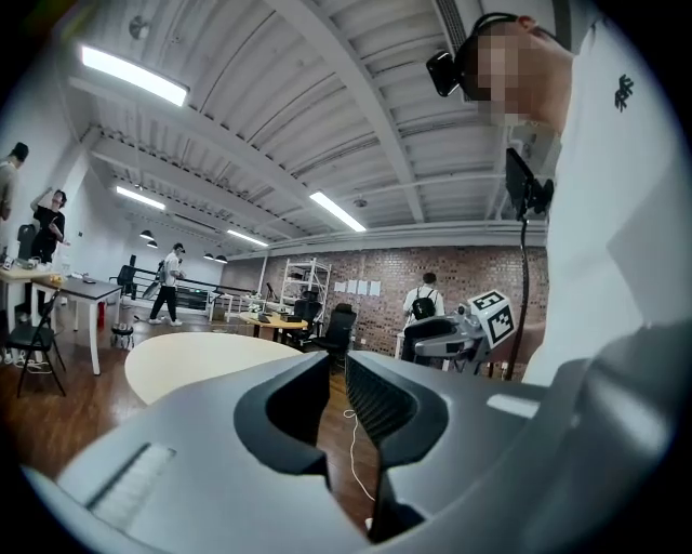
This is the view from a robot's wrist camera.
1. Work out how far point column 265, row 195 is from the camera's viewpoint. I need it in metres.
It's about 2.281 m away.
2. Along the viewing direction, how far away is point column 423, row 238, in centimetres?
Estimated at 236.1 cm.
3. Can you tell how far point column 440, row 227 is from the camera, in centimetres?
I'd estimate 212.1 cm.
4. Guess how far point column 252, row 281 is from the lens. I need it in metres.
I'd say 3.404 m.
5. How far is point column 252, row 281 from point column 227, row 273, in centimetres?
About 81.3 cm.
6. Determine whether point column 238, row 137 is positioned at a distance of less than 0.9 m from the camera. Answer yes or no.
no
